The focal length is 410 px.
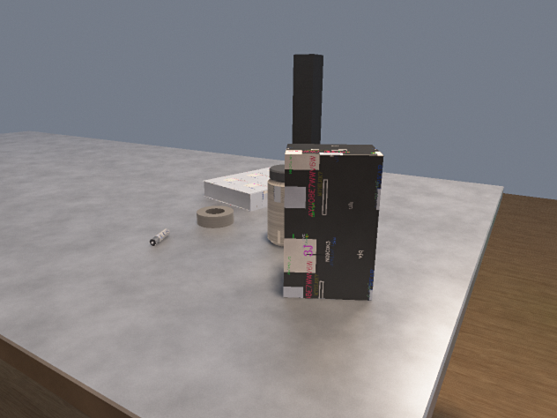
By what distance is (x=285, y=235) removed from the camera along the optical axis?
431 mm

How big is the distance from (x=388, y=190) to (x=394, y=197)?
6.4cm

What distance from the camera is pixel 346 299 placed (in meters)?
0.45

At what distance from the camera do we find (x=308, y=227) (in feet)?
1.40

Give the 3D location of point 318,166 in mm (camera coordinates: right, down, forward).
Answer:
(40, -42, 407)

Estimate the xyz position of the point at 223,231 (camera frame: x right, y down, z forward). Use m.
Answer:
(-0.086, 0.035, 0.649)

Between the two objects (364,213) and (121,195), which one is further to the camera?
(121,195)

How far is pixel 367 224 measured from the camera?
16.62 inches

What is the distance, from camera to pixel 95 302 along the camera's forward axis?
1.449ft

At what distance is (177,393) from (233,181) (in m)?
0.55

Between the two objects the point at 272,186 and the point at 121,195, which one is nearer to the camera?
the point at 272,186

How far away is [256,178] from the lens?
2.801 feet

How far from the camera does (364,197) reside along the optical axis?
0.41m

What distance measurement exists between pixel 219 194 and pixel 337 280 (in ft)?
1.38

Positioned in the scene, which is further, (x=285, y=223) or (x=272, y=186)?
(x=272, y=186)

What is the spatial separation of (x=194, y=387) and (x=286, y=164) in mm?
215

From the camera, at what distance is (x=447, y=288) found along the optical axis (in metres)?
0.47
